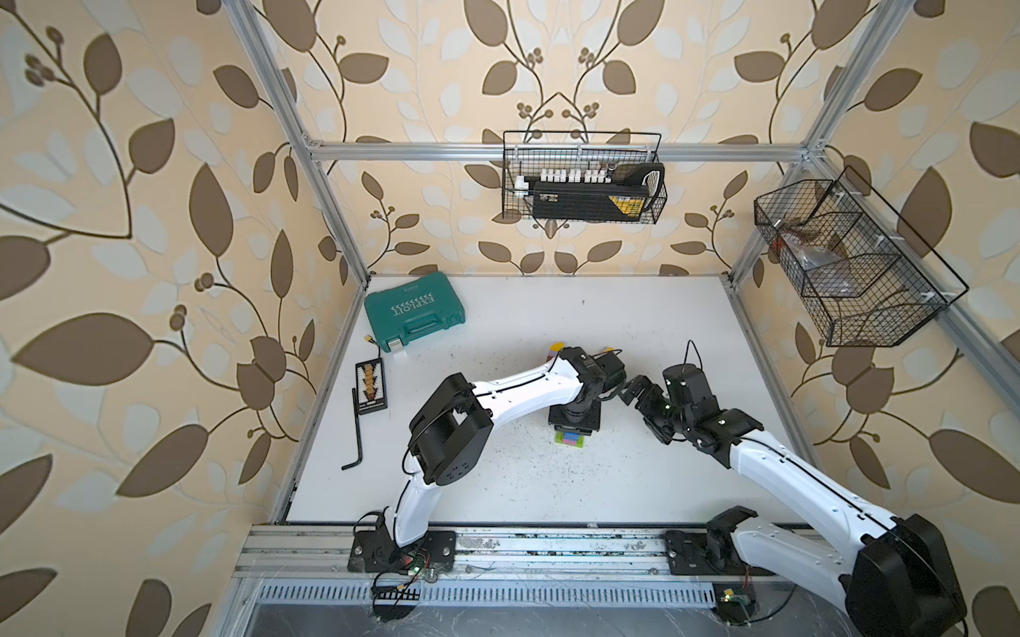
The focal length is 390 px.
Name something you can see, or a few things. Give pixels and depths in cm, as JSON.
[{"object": "green plastic tool case", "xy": [403, 315], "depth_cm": 107.3}, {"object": "black parallel charging board", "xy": [374, 386], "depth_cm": 97.2}, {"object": "red black cable yellow plug", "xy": [379, 356], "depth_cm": 103.3}, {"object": "aluminium base rail", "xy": [565, 566], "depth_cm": 74.4}]
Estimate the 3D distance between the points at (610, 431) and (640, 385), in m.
0.20
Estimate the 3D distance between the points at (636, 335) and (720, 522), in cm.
51.5
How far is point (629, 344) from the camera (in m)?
1.08
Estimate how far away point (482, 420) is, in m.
0.49
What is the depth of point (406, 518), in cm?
59.4
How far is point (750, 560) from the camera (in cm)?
61.6
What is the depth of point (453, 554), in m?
0.75
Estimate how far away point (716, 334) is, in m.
1.09
